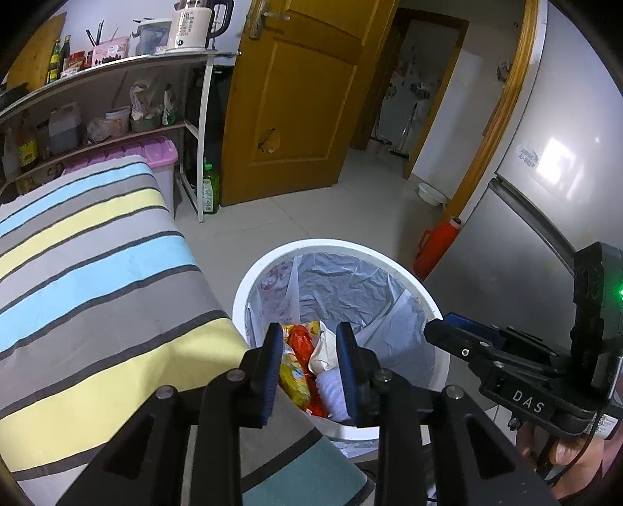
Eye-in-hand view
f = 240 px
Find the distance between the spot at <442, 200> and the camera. 1819mm
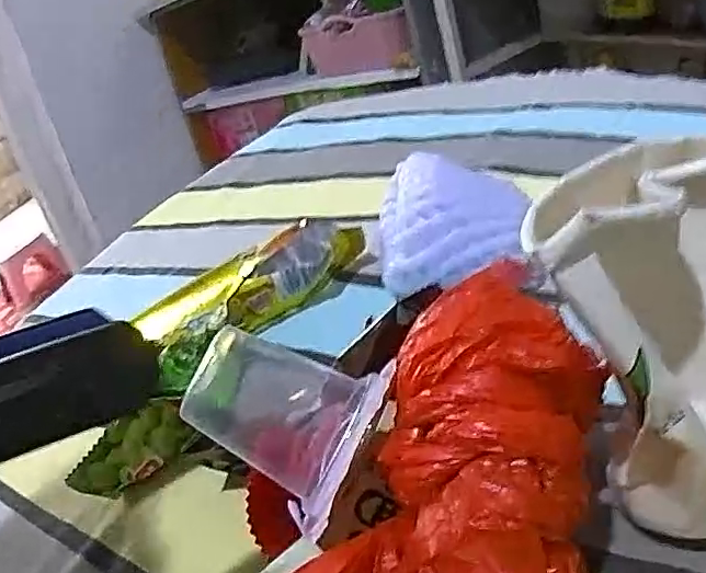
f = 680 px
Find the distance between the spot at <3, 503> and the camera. 249mm
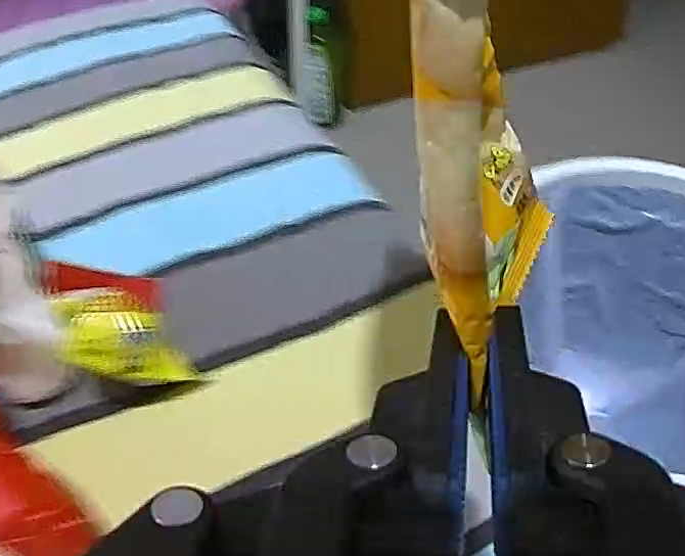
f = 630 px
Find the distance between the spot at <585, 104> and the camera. 1265mm
